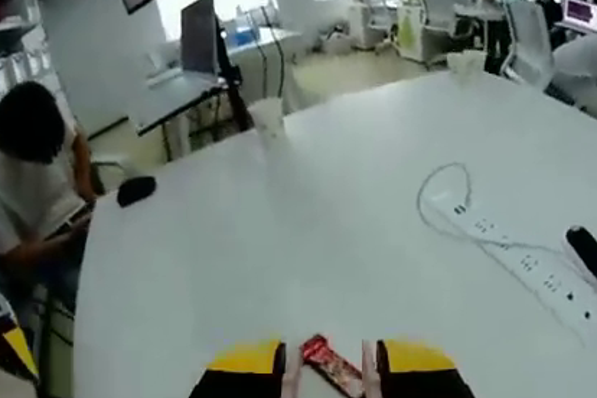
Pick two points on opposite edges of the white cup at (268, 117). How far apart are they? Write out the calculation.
Real size ≈ 8.6 cm
Endpoints: (262, 98), (275, 137)
Size in pixels = √((275 − 262)² + (137 − 98)²) = 41 px
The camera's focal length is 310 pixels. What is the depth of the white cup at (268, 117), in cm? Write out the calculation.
Distance from the camera = focal length × real size / size in pixels = 310 × 8.6 / 41 = 65.0 cm
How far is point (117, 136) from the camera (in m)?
3.262
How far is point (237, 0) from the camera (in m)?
3.653
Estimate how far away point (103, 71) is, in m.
3.107
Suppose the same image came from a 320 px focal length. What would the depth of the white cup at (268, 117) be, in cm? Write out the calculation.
Distance from the camera = focal length × real size / size in pixels = 320 × 8.6 / 41 = 67.1 cm
